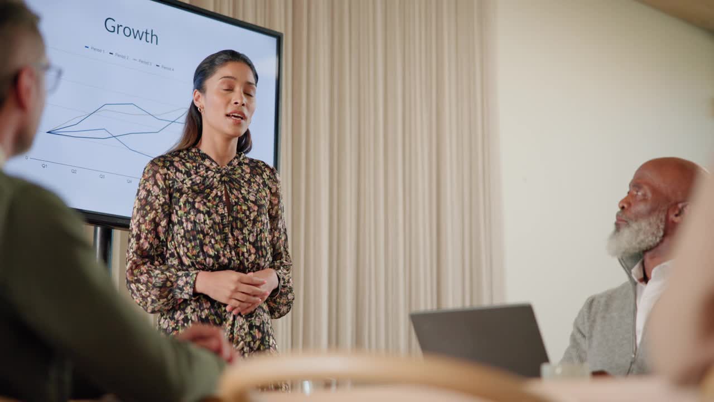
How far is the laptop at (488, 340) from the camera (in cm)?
213.7
